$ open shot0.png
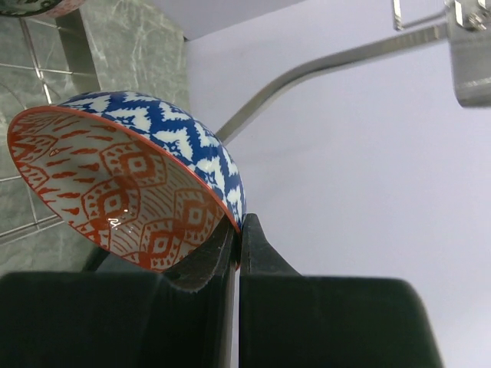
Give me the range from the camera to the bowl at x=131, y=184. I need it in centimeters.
~17.3 cm
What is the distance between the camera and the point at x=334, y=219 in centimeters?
~49.7 cm
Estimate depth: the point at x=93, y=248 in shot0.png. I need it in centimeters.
~32.2 cm
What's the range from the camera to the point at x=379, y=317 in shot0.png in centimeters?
~3.0 cm
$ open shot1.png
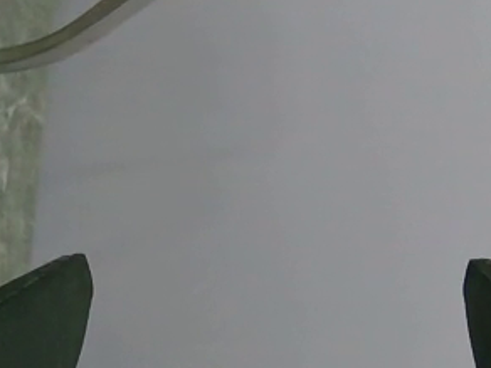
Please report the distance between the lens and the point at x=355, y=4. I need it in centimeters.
~70.2 cm
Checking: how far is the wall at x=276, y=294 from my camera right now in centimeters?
~61.0 cm
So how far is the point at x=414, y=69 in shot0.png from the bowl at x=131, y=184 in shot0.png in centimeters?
~46.8 cm
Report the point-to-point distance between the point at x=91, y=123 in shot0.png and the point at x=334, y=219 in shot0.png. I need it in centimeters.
~42.4 cm
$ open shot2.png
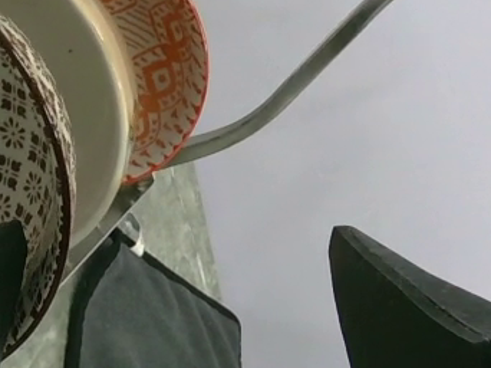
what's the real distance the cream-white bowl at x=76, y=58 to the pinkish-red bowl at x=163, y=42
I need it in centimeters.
~11.6 cm
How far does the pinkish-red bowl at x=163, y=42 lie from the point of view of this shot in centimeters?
~27.9 cm
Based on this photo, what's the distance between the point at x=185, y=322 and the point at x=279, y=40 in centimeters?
~30.5 cm
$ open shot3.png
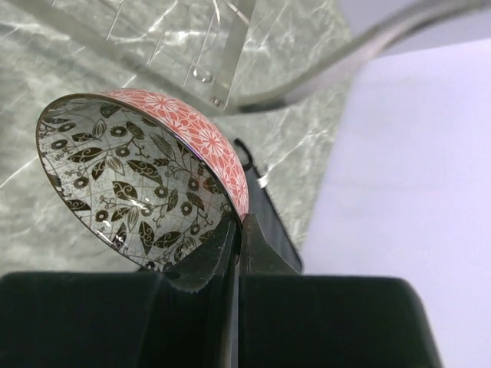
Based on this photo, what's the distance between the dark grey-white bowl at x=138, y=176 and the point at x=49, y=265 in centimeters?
~16.0 cm
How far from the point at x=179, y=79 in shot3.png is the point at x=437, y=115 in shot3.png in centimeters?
~44.6 cm
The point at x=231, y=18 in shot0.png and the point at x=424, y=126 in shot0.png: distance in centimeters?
~38.2 cm
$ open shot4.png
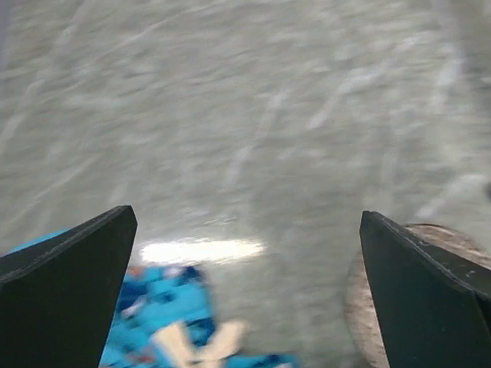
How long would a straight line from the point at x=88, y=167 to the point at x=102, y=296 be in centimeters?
~27.3 cm
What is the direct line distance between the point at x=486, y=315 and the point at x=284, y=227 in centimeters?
~28.9 cm
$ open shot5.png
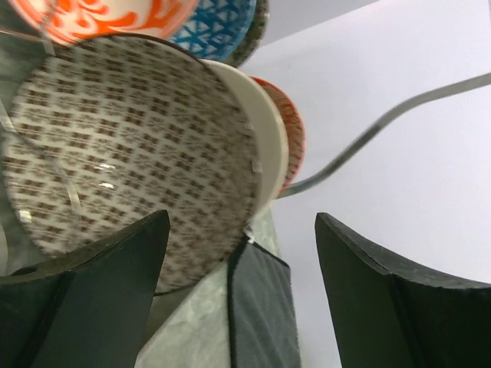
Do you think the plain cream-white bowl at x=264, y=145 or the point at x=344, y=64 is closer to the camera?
the plain cream-white bowl at x=264, y=145
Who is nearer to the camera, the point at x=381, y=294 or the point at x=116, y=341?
the point at x=381, y=294
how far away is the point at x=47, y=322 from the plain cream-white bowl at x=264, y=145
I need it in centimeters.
~14.9 cm
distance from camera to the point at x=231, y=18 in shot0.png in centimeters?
~55.2 cm
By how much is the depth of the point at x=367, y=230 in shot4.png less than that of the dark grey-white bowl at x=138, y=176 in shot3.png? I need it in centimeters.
4.3 cm
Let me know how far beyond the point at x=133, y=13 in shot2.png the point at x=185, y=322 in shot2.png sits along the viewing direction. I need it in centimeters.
~20.6 cm
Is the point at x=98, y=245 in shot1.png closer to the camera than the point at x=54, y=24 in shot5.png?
no
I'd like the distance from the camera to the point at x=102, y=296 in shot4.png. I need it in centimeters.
~12.4 cm
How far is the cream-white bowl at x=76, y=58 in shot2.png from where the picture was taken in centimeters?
~16.9 cm
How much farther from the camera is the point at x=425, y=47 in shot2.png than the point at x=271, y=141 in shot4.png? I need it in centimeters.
18.0 cm
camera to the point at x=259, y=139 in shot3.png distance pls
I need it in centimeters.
~44.5 cm
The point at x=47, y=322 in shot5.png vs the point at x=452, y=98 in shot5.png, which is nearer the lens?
the point at x=47, y=322 in shot5.png
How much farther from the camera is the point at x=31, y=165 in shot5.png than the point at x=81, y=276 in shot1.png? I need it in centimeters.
3.0 cm
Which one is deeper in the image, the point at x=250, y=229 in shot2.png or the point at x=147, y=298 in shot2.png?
the point at x=250, y=229 in shot2.png
